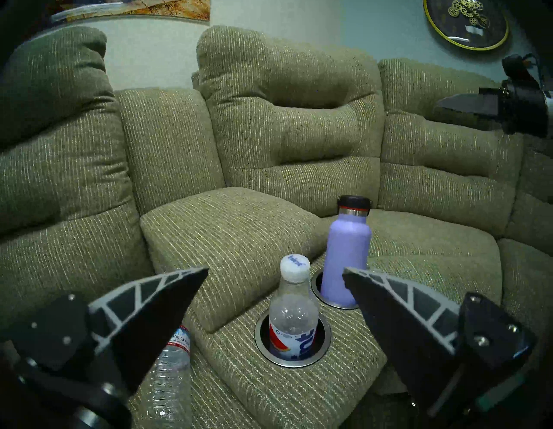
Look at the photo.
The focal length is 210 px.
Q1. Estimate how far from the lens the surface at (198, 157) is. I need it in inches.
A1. I'd say 26 in.

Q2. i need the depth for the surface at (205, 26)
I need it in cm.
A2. Depth: 79 cm.

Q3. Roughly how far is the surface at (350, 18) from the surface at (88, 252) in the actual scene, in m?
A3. Somewhere around 1.95 m.

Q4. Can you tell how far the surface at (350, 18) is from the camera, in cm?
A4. I'd say 125 cm.

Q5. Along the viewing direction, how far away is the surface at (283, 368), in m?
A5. I'd say 0.24 m.

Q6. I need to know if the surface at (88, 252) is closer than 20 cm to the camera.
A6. no

